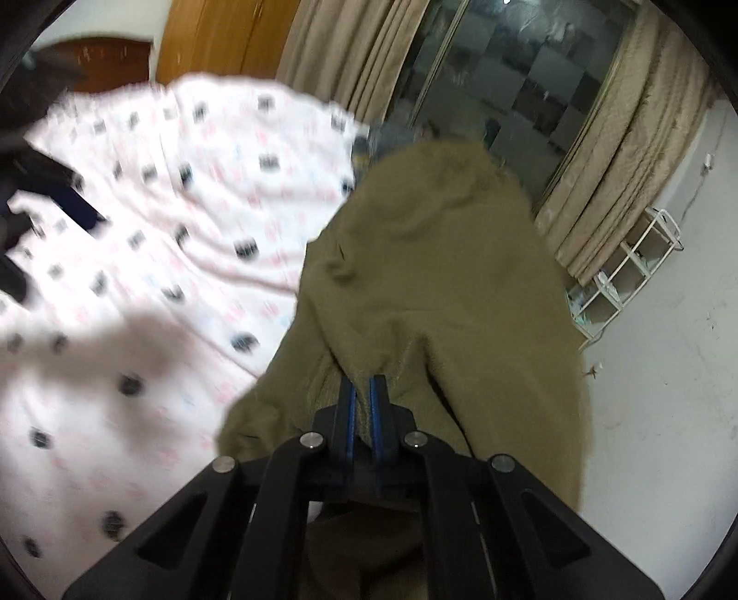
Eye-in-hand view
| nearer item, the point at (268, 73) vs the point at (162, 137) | the point at (162, 137) |
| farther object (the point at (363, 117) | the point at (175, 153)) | the point at (363, 117) |
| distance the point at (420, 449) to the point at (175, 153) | 531 millimetres |
